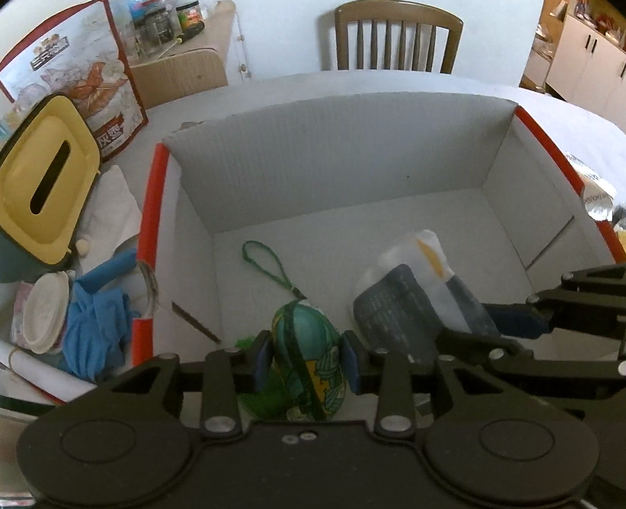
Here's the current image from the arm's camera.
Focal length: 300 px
[request] How far from the camera would you say point x=215, y=409 is?
[A] 3.6 cm
[B] 6.3 cm
[C] 11.0 cm
[reply] [B]
[request] Compared with point x=201, y=49, is point x=479, y=264 closer to the camera?
[A] Yes
[B] No
[reply] [A]
[request] Need depth of point x=305, y=219 from the camera.
[A] 25.6 cm
[B] 12.8 cm
[reply] [A]
